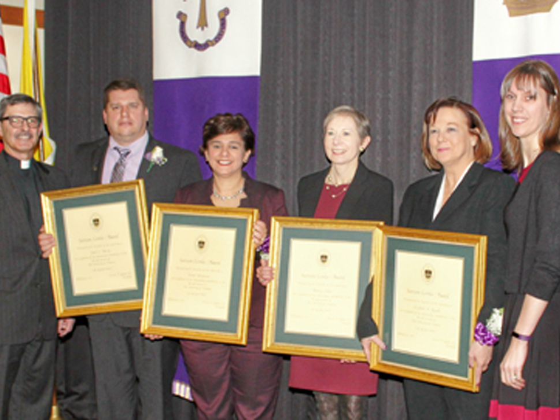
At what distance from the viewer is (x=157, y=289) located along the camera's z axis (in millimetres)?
3118

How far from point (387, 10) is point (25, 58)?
2950mm

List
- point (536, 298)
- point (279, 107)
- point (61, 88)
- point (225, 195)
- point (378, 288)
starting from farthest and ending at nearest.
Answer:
1. point (61, 88)
2. point (279, 107)
3. point (225, 195)
4. point (378, 288)
5. point (536, 298)

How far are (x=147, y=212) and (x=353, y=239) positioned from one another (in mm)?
1216

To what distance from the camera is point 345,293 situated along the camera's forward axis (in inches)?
110

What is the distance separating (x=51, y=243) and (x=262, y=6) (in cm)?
223

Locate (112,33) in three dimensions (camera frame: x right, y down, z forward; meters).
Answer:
(-1.44, -1.52, 4.97)

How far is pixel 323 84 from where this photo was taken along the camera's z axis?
3950mm

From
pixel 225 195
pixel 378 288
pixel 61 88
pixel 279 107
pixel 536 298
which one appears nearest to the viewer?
pixel 536 298

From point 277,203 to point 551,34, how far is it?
183 cm

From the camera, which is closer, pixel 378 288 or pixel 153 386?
pixel 378 288

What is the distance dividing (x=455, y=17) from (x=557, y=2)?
2.01 ft

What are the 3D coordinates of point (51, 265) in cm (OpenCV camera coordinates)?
(-130, 32, 330)

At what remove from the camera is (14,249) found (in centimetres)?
347

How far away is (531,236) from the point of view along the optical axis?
2.21 meters

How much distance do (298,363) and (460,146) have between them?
1487 mm

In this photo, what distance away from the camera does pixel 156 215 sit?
313cm

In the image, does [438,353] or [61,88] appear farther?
[61,88]

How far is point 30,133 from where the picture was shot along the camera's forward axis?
3.59 metres

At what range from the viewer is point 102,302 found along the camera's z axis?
3.28 meters

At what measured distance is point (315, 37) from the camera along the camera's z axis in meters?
3.98

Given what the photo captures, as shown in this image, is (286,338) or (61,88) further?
(61,88)

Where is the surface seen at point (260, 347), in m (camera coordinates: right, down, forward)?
(-0.11, 0.77, 3.19)
